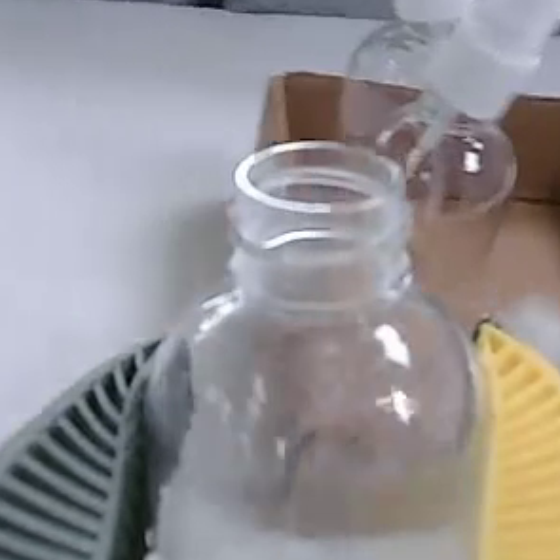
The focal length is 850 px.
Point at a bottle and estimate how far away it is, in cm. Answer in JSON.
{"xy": [316, 399], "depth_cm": 11.9}
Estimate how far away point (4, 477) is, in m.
0.11
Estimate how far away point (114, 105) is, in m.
0.36
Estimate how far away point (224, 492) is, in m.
0.12
